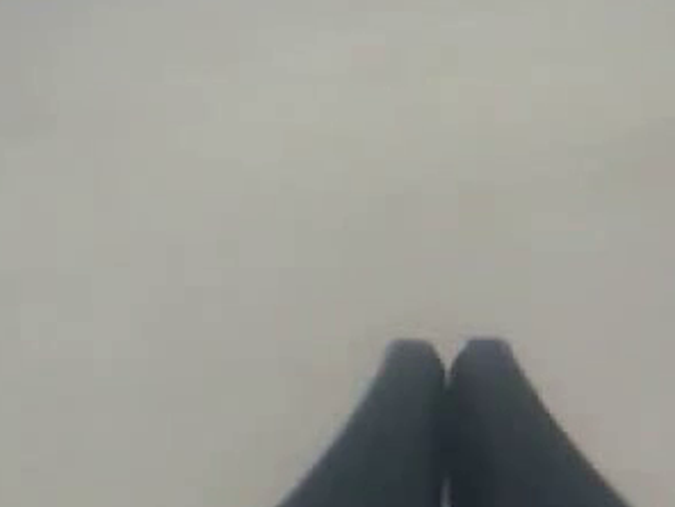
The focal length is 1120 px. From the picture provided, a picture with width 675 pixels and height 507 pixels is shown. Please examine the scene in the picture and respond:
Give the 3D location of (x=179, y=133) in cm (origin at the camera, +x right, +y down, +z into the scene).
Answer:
(-7.4, -5.6, 53.3)

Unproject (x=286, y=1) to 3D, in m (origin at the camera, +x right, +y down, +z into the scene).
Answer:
(-0.030, -0.143, 0.635)

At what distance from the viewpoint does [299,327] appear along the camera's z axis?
0.415 m

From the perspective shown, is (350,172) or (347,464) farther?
(350,172)

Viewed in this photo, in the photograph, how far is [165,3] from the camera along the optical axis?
65.1cm

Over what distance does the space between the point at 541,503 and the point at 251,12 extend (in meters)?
0.570

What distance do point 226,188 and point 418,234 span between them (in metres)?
0.094

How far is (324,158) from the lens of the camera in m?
0.500

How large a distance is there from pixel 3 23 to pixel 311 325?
1.115ft

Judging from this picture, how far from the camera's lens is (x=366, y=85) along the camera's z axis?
54.7 centimetres

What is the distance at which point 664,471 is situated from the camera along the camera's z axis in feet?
1.113

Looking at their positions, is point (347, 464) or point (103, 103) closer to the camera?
point (347, 464)

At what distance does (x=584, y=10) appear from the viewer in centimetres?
57.9

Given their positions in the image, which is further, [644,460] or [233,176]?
[233,176]

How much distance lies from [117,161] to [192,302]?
0.379 feet

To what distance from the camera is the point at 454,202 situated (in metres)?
0.460

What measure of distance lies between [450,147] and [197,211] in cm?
11.2

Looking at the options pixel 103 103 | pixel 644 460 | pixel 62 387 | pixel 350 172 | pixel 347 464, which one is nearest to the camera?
pixel 347 464

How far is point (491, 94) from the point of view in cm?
52.2

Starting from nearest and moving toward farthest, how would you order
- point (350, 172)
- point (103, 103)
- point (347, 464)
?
1. point (347, 464)
2. point (350, 172)
3. point (103, 103)

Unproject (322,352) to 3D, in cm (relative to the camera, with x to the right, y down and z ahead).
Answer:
(-0.5, 3.5, 40.4)

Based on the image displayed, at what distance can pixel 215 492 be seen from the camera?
1.195 ft

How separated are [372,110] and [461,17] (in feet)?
0.335
